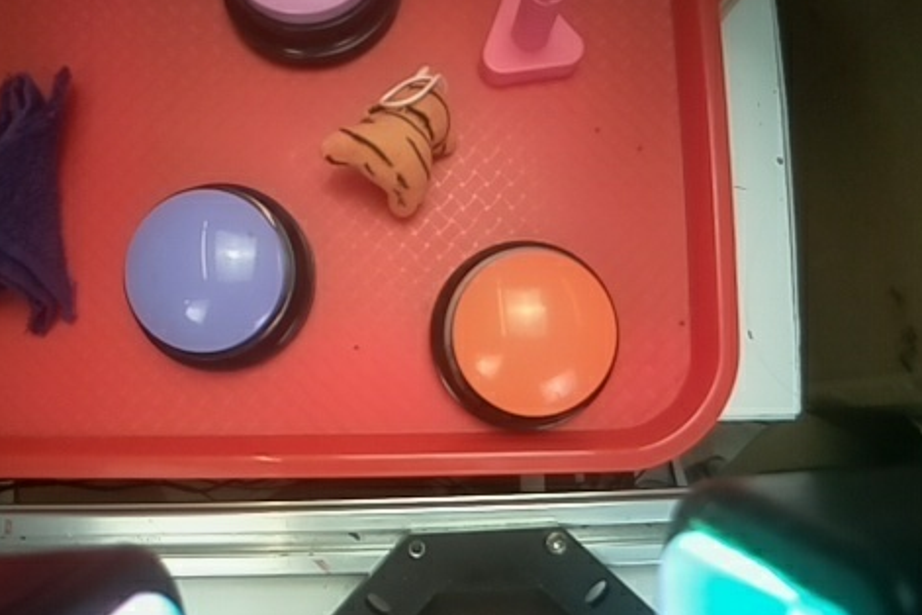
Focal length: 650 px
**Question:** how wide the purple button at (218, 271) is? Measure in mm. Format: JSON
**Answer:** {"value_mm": 74}

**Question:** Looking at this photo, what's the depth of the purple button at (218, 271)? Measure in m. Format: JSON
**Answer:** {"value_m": 0.271}

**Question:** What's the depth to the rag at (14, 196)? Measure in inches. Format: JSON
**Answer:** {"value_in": 10.9}

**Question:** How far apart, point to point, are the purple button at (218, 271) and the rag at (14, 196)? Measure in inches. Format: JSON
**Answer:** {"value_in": 4.0}

